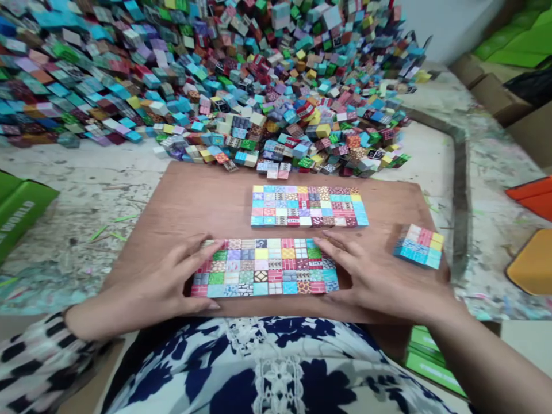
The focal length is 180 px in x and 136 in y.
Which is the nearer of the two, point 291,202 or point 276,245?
point 276,245

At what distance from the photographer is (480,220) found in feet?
1.219

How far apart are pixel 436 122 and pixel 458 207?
350 millimetres

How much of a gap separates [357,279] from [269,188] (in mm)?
230

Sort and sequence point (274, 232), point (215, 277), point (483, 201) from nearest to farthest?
1. point (215, 277)
2. point (274, 232)
3. point (483, 201)

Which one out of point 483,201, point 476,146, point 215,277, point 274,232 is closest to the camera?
point 215,277

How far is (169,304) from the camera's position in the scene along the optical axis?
19.6cm

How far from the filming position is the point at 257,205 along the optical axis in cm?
31.6

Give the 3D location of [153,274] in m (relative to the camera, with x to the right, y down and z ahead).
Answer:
(-0.136, 0.099, 0.202)

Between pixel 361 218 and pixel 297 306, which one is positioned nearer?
pixel 297 306

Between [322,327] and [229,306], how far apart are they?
0.125m

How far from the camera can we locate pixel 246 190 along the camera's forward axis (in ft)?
1.143

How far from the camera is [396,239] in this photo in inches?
12.80

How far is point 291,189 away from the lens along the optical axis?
1.116 feet

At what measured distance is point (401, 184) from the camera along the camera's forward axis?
398 millimetres

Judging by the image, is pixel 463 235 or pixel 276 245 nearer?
pixel 276 245

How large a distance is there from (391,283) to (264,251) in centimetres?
16.7

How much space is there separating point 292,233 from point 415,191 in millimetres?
298

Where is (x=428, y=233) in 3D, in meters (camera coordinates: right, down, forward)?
(0.265, 0.060, 0.316)

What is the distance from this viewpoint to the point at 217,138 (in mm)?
313

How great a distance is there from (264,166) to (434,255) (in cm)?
35.3

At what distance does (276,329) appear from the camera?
0.200 meters

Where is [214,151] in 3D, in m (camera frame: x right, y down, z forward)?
(-0.111, -0.132, 0.332)
